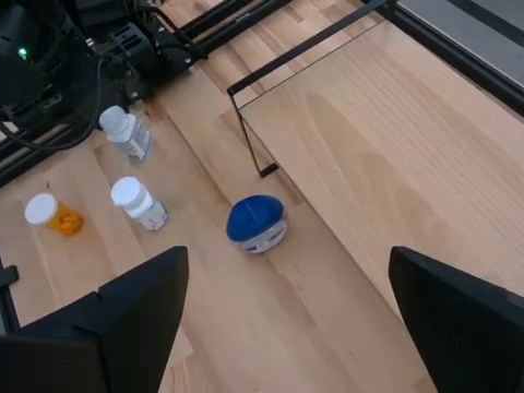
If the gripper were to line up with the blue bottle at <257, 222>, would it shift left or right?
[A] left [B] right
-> A
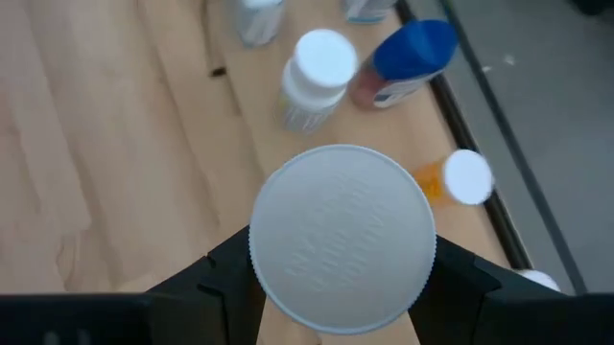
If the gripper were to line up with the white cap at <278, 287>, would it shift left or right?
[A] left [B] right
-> A
